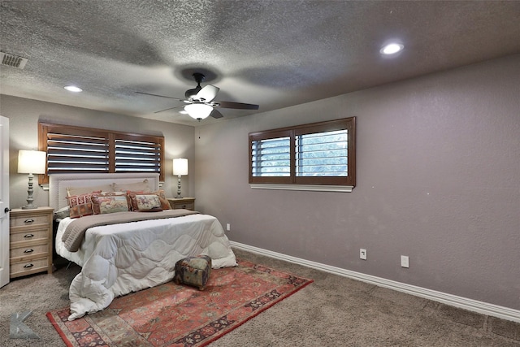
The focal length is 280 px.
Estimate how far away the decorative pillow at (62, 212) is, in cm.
393.2
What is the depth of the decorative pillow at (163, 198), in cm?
449.2
